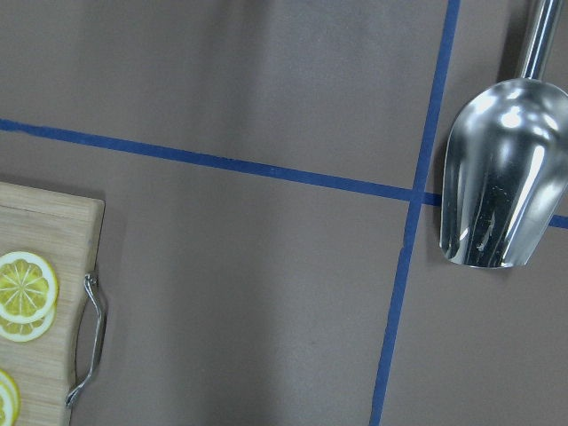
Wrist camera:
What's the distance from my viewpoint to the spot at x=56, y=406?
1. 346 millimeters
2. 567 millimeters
1
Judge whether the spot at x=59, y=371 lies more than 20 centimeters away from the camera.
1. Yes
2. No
1
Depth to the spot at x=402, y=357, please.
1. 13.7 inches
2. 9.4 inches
1
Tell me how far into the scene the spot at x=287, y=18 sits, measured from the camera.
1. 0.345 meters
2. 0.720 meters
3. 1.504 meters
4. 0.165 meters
1
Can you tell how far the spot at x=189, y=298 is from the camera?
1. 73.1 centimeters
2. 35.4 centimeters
2
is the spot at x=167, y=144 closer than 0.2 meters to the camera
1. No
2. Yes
1
